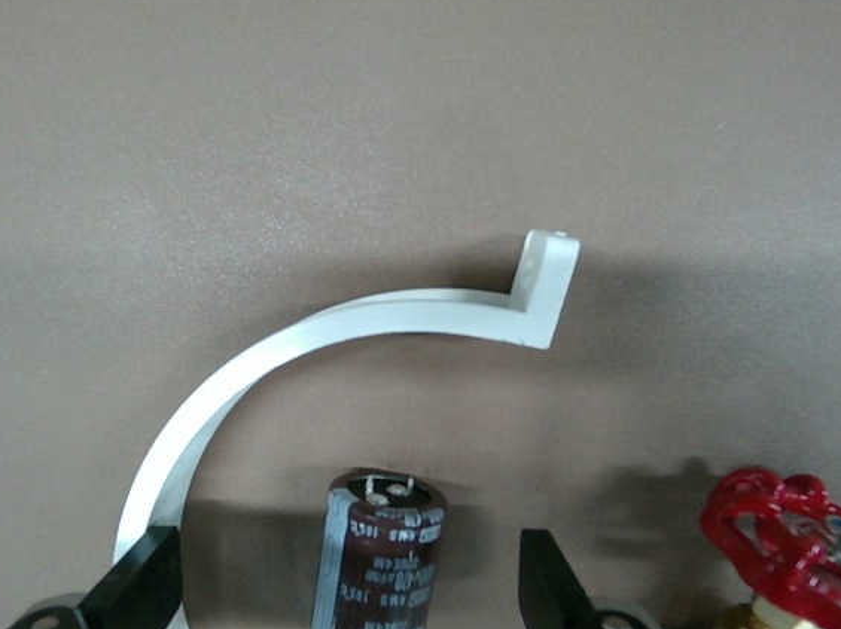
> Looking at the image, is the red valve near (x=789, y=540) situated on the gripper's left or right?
right
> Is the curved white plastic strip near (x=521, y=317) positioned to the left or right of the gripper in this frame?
right
